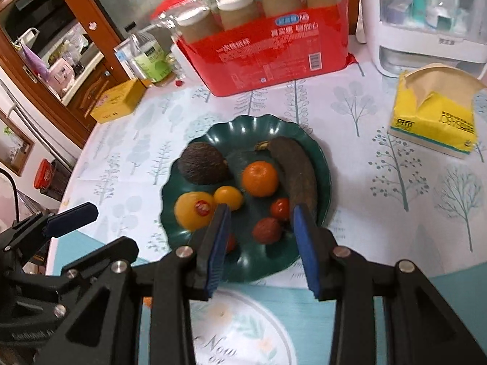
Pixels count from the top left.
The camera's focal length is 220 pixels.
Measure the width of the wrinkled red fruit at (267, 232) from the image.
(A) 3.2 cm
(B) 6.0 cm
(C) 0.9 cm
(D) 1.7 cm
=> (A) 3.2 cm
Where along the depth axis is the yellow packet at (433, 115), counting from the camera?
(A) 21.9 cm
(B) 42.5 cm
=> (A) 21.9 cm
